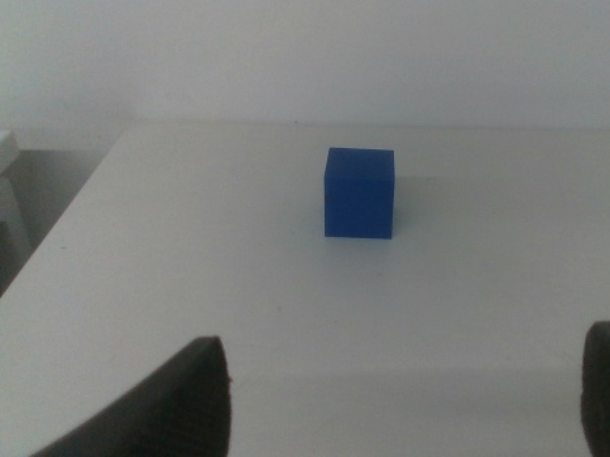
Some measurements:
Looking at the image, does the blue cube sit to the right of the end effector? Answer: No.
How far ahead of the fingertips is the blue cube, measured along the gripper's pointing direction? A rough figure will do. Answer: 29 centimeters.
